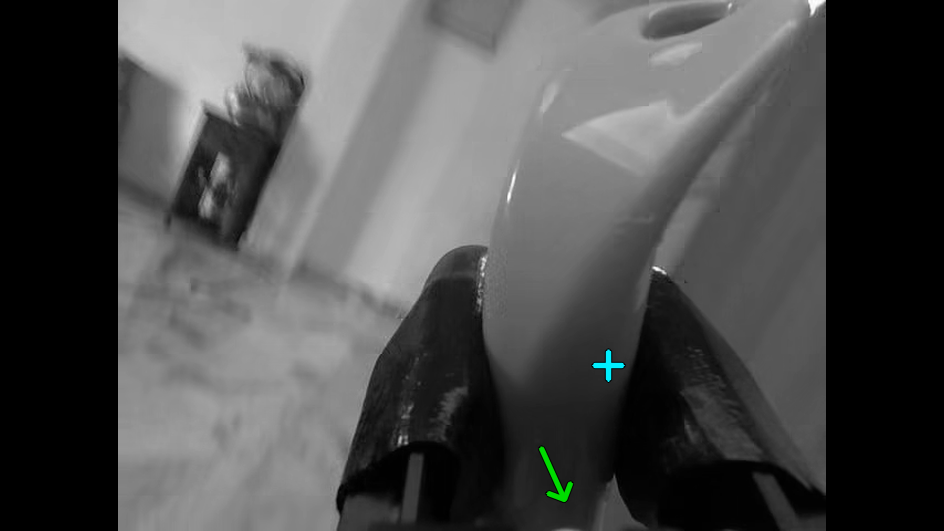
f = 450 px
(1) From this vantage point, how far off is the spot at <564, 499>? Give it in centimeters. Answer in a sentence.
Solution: The distance between the lens and the spot at <564, 499> is 6.5 cm.
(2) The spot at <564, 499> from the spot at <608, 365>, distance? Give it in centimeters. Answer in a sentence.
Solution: A string stretched from the spot at <564, 499> to the spot at <608, 365> would measure 2.4 cm.
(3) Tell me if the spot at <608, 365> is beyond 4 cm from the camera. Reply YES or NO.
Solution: YES
